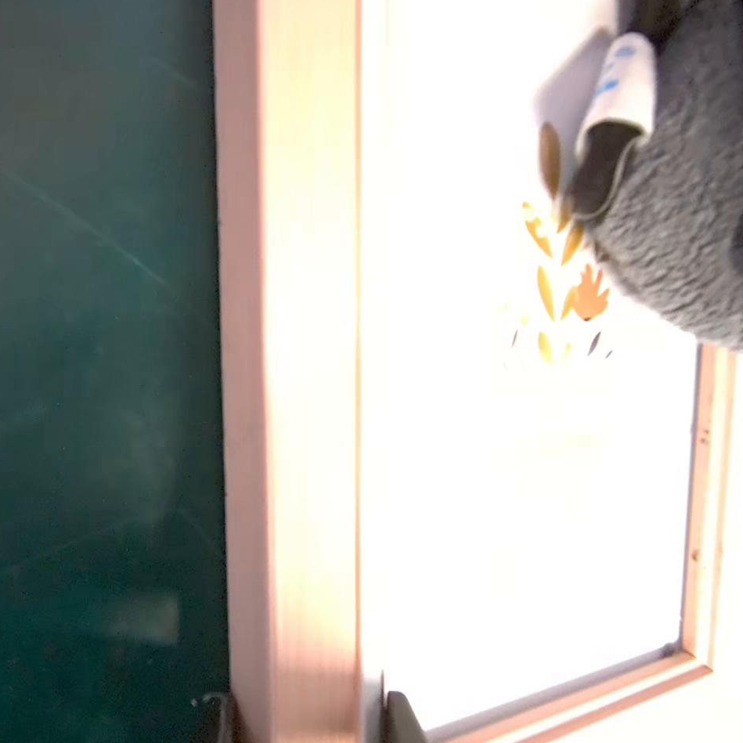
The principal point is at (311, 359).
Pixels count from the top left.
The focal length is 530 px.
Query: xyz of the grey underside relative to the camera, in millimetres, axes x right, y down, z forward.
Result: 77, -29, 99
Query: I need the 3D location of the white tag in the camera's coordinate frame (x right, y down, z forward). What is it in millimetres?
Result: 62, -56, 104
